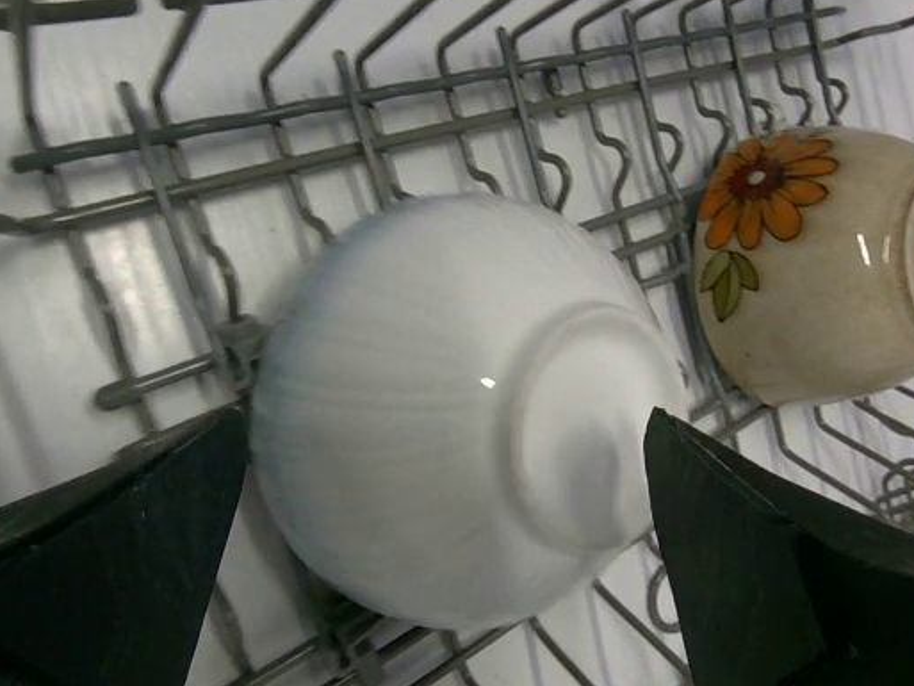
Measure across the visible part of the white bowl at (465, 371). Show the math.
Actual size ≈ 9.7 cm
Opposite edges: (400, 617), (530, 206)
Size in pixels = √((530 − 400)² + (617 − 206)²) = 431 px
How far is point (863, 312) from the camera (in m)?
0.24
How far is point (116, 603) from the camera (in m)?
0.10
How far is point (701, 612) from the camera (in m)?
0.11
